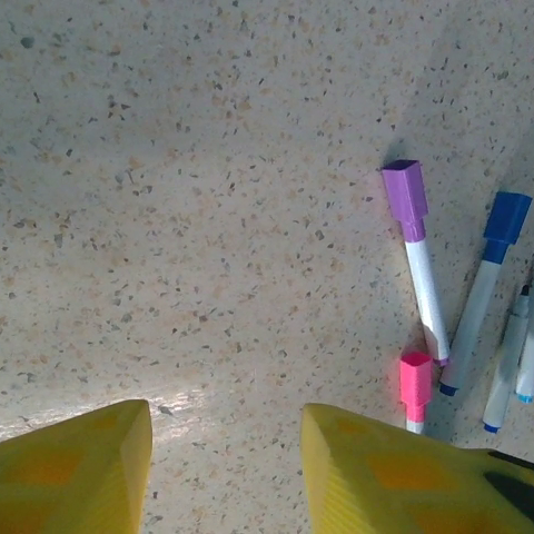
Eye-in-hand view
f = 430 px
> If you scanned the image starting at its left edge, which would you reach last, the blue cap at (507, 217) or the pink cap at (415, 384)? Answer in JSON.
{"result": "the blue cap"}
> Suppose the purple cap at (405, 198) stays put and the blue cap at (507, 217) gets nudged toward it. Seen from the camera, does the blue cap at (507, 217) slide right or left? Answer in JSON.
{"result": "left"}
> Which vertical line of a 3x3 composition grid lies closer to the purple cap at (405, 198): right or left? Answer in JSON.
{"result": "right"}
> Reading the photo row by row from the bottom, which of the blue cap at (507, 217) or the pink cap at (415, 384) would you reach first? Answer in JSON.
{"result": "the pink cap"}
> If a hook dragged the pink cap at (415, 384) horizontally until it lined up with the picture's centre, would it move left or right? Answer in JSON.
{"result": "left"}
